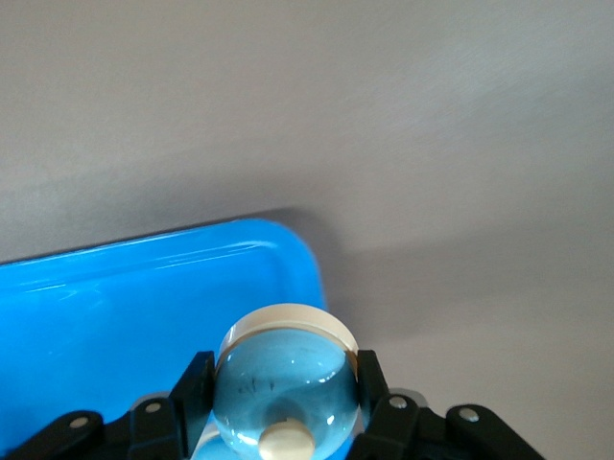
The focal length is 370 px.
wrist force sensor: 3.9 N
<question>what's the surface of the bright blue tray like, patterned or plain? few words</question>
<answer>Plain, smooth and glossy</answer>
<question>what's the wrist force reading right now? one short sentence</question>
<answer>The wrist force sensor reads 3.9 N.</answer>
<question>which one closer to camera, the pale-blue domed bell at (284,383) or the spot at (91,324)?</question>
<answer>the pale-blue domed bell at (284,383)</answer>
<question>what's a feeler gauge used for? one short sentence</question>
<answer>A feeler gauge is used to measure small gaps between two parts.</answer>
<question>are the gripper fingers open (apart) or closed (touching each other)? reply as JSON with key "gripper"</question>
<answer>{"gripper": "open"}</answer>
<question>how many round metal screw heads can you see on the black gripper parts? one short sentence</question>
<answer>There are four screw heads visible.</answer>
